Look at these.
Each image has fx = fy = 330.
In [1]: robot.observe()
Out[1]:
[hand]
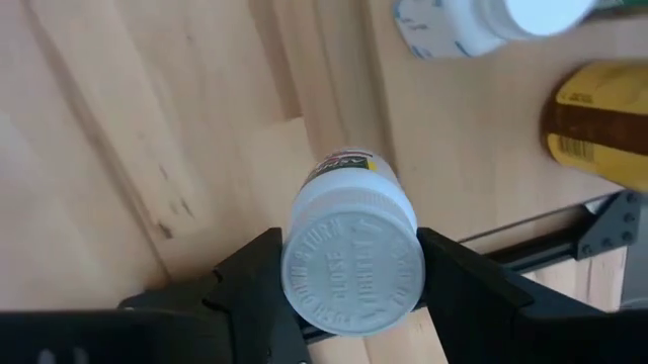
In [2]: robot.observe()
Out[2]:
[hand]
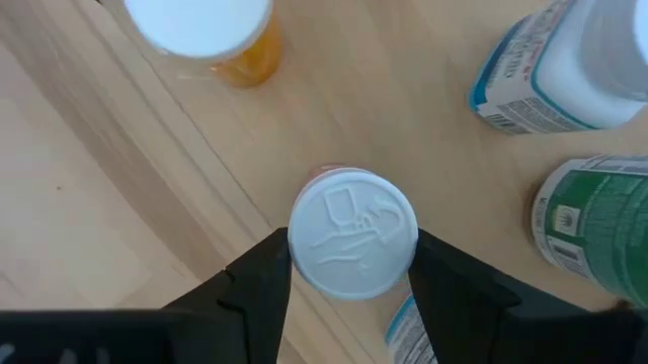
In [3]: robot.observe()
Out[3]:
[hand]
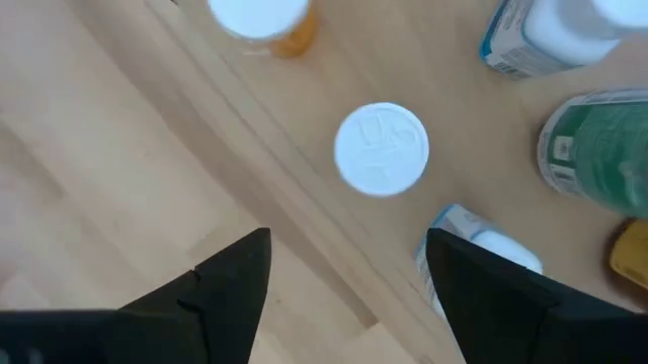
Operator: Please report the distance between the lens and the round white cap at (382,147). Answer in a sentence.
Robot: The round white cap at (382,147) appears at a camera distance of 133 millimeters.
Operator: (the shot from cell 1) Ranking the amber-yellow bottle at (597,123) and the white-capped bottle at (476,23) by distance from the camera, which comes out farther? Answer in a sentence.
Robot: Of the amber-yellow bottle at (597,123) and the white-capped bottle at (476,23), the one with the larger depth is the amber-yellow bottle.
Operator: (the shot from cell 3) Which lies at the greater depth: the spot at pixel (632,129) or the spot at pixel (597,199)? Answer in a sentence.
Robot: From the camera's viewpoint, the farther of the spot at pixel (632,129) and the spot at pixel (597,199) is the spot at pixel (597,199).
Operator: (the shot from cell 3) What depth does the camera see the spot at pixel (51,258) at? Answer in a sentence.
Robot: The depth at the spot at pixel (51,258) is 292 millimeters.
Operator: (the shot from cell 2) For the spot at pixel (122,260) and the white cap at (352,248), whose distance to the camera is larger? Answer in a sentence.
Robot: Of the spot at pixel (122,260) and the white cap at (352,248), the one with the larger depth is the spot at pixel (122,260).
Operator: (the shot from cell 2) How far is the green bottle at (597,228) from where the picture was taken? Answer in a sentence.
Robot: Relative to the camera, the green bottle at (597,228) sits at a depth of 128 millimeters.
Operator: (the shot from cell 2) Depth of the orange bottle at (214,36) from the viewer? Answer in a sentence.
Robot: From where the picture was taken, the orange bottle at (214,36) is about 100 millimeters away.
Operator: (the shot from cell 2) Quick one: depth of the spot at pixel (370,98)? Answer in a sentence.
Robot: The spot at pixel (370,98) lies at roughly 168 millimeters from the camera.
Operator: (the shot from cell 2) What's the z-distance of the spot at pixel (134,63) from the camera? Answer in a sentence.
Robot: The spot at pixel (134,63) appears at a camera distance of 207 millimeters.
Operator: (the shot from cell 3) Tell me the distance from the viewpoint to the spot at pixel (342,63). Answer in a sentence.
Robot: From the lens, the spot at pixel (342,63) is about 201 millimeters away.
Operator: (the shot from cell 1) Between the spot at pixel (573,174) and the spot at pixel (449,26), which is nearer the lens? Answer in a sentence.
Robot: Looking at the spot at pixel (449,26) and the spot at pixel (573,174), what sits nearer the lens is the spot at pixel (449,26).
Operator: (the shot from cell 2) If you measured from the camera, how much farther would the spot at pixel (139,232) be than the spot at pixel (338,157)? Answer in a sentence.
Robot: Seen from the camera, the spot at pixel (139,232) lies further off than the spot at pixel (338,157) by about 46 millimeters.
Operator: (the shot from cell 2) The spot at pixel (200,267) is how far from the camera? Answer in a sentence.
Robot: In camera coordinates, the spot at pixel (200,267) has a depth of 220 millimeters.
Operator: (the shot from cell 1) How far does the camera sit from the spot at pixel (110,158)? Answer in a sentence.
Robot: The spot at pixel (110,158) appears at a camera distance of 229 millimeters.
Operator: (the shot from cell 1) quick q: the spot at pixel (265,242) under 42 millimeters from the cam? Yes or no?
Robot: no
